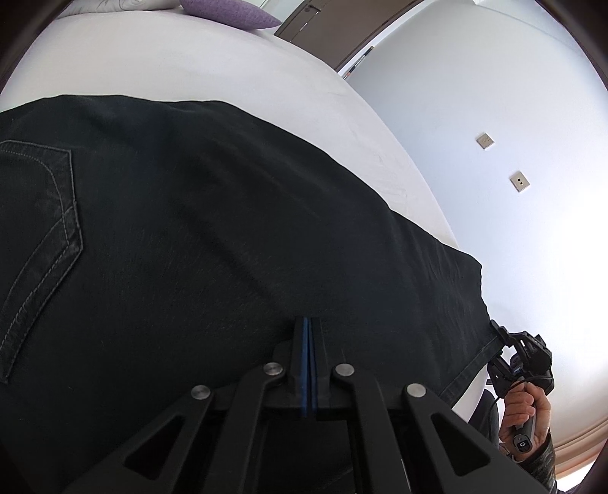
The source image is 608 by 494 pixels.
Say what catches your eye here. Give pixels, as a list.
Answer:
- stitched back pocket (38, 227)
- white bed (159, 64)
- purple pillow (231, 13)

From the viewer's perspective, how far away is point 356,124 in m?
0.398

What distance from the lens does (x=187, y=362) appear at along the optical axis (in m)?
0.078

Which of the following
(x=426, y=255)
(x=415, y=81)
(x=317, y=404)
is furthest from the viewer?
(x=415, y=81)

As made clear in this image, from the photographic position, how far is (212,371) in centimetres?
8.2

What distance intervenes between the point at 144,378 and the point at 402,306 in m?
0.172

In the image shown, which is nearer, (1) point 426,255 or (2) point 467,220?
(1) point 426,255

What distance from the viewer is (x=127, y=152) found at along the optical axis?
0.084 meters

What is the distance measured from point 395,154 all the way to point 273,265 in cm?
46.1

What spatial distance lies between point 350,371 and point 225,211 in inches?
3.67

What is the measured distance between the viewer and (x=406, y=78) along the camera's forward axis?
1.373m

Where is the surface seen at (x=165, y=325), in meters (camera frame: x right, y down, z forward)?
(-0.055, 0.024, 0.078)

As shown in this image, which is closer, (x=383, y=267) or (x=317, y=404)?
(x=317, y=404)

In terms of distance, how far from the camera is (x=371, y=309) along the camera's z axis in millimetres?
150

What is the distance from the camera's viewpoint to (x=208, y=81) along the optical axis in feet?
0.619

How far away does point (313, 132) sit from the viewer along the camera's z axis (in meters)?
0.257

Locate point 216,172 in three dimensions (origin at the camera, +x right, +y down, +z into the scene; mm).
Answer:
(-49, -50, 115)

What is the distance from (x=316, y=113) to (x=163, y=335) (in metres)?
0.355
